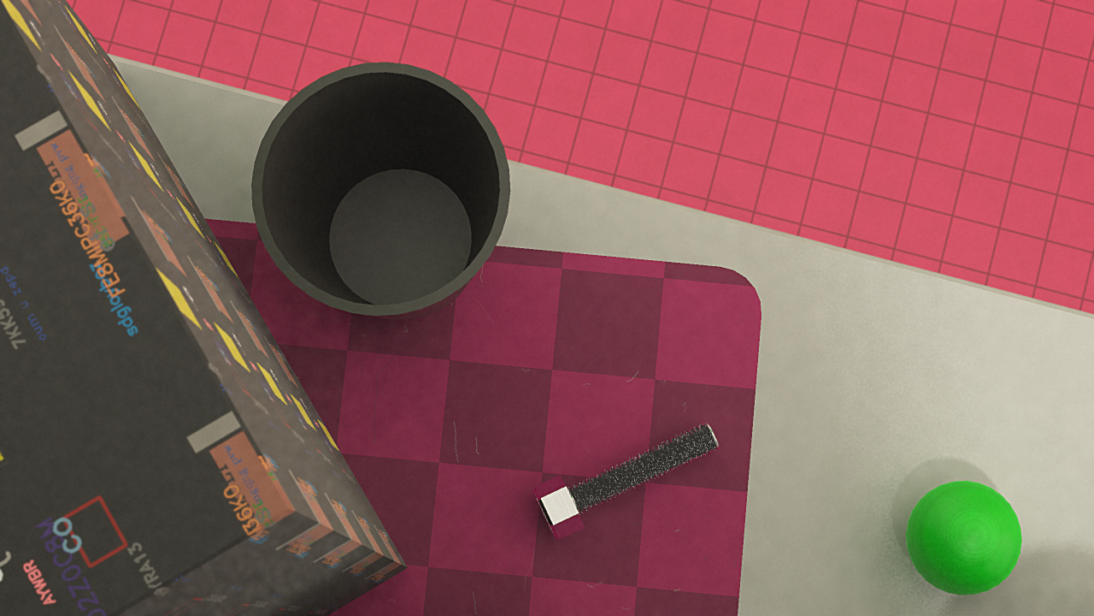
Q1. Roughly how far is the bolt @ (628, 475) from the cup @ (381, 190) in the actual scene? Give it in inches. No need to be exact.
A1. about 5 in

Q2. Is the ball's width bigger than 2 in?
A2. nope

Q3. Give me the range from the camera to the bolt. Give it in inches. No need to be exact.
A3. about 25 in

